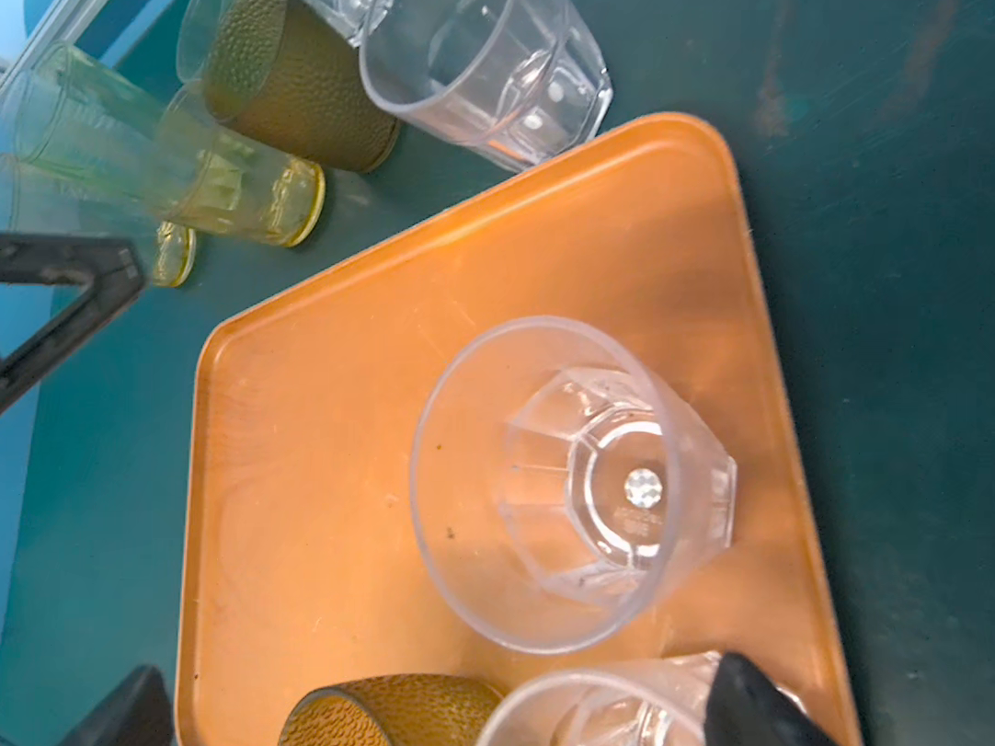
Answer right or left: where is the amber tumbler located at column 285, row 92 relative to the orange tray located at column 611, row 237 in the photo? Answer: left
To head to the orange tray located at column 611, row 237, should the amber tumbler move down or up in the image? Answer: down
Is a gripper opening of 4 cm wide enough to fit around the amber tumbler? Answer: Nope
